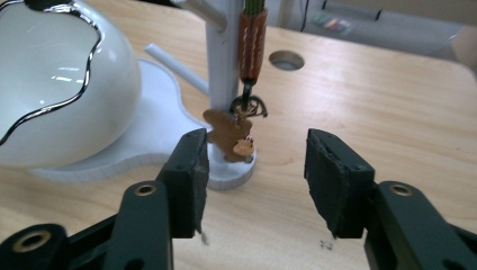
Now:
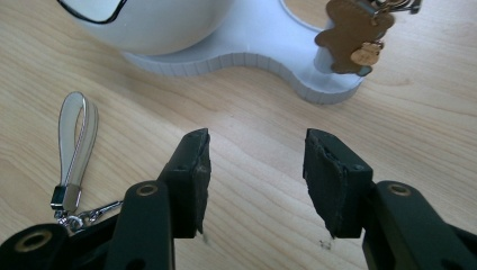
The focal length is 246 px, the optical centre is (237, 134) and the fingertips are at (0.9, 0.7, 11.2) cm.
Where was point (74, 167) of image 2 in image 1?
out of view
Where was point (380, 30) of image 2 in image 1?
[245, 130]
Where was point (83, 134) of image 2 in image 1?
out of view
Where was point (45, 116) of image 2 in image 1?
out of view
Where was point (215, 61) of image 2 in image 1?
[122, 163]
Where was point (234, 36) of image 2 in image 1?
[140, 139]
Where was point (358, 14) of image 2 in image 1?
[226, 120]
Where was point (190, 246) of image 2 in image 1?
out of view
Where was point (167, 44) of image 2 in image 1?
[70, 154]
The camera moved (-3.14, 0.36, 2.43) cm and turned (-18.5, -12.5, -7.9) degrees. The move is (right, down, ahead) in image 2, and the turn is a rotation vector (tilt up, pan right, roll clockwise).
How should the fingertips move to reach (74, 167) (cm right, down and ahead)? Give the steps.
Match in image 1: out of view, so can't triangulate
Depth by eye ≈ 17.7 cm
Right of the camera ≈ -11.9 cm
Down from the camera ≈ 2.4 cm
From the fingertips = (right, down, depth) - fingertips = (-11.9, 2.4, 17.7) - (0.9, 0.7, 11.2) = (-12.8, 1.7, 6.5) cm
Between the fingers? no
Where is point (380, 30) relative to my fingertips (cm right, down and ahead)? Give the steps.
Match in image 1: (245, 130)
Lens distortion: small
With the camera's turn undone = (245, 130) rotated by (18.5, 12.5, 7.9) degrees = (309, 51)
Shift in x = 309 - 380 = -71 px
Pixels from centre = 309 - 237 = 72 px
Depth = (focal length · move right - pixels from centre · move ahead) / shift = (246 · (-3.14) - 72 · 2.43) / (-71) = (-772.44 - 174.96) / (-71) = -947.4 / (-71) = 13.3 cm
Right of the camera = (x - centre x) · depth / focal length = (380 - 237) · 13.3 / 246 = 7.7 cm
Down from the camera = (y - centre y) · depth / focal length = (30 - 134) · 13.3 / 246 = -5.6 cm
From the fingertips = (right, down, depth) - fingertips = (7.7, -5.6, 13.3) - (0.9, 0.7, 11.2) = (6.8, -6.3, 2.1) cm
Between the fingers? no
